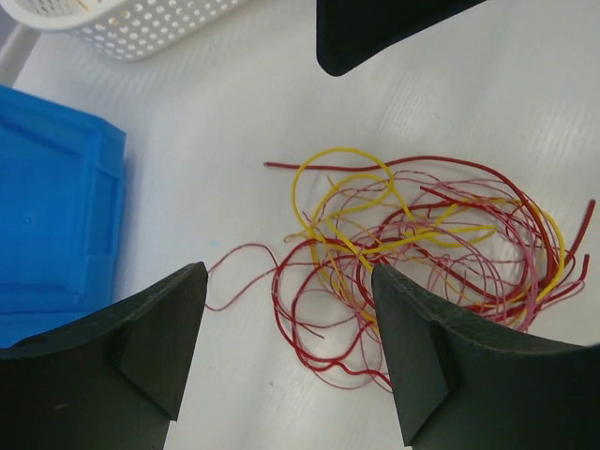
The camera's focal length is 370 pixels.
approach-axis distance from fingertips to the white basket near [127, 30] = 236 mm
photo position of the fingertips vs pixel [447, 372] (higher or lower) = higher
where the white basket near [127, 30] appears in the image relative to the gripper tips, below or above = above
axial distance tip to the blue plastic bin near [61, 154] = 191 mm
